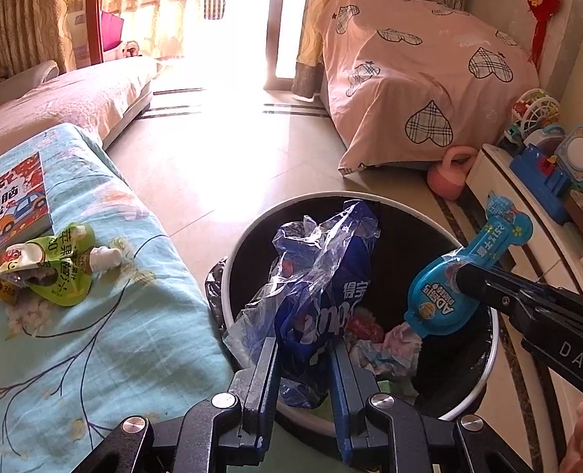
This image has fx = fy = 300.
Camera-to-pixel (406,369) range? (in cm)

Roughly 21.9cm.

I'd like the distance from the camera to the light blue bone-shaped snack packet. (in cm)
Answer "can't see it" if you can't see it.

I'd say 16.9cm.

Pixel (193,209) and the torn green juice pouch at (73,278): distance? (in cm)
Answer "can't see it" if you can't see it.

~87.9cm

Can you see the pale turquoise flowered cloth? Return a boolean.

true

